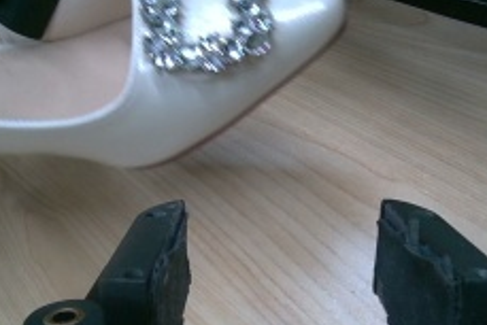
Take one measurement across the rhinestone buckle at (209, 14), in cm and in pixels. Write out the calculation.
Physical size ~ 4.3 cm
Edge pixels: (143, 14), (269, 14)
Size in pixels = 269 - 143 = 126 px
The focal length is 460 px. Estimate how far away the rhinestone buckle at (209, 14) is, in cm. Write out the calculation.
Depth = focal length * physical size / size in pixels = 460 * 4.3 / 126 = 15.7 cm
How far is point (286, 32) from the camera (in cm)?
16.4
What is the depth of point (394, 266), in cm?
9.1
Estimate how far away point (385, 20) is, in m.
0.257
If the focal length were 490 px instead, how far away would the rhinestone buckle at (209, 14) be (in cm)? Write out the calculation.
Depth = focal length * physical size / size in pixels = 490 * 4.3 / 126 = 16.7 cm
